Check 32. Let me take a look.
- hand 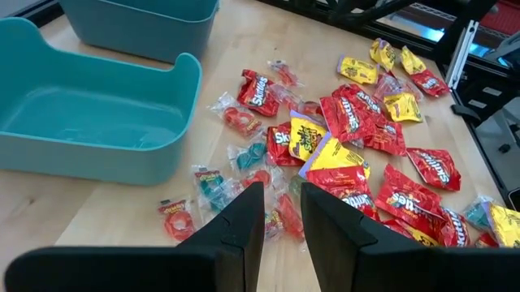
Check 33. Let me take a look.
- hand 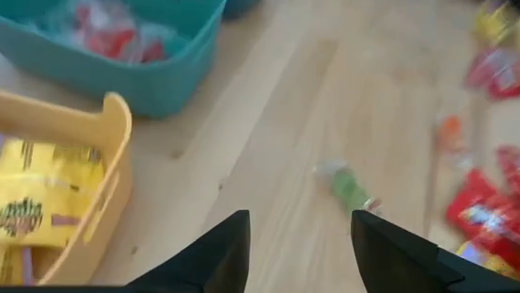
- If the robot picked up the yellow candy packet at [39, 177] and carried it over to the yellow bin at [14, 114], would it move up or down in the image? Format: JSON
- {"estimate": "up"}
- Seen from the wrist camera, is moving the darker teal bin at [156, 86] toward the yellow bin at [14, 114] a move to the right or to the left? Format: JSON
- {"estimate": "left"}
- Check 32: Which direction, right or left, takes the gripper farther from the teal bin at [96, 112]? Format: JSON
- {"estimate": "right"}
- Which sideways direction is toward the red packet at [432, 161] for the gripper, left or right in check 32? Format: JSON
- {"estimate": "right"}
